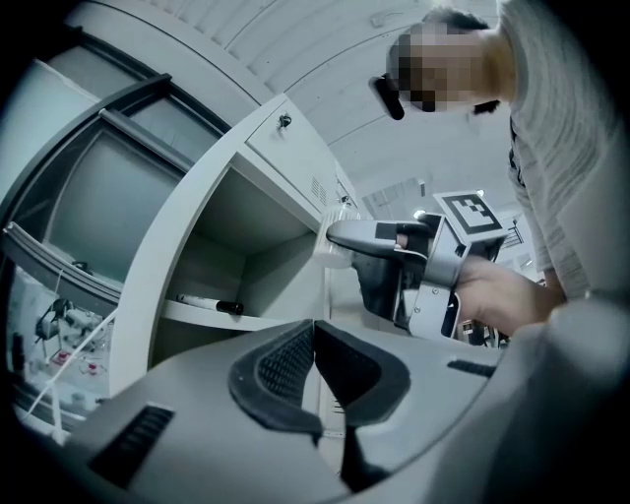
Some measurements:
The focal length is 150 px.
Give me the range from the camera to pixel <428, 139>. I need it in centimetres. 120.6 centimetres
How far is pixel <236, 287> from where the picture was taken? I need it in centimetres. 52.6 centimetres
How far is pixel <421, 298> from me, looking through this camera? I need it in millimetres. 106 millimetres
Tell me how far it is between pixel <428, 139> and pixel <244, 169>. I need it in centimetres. 207.6 centimetres
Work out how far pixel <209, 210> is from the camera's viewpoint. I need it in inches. 12.9 inches
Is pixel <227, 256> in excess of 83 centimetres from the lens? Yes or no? no
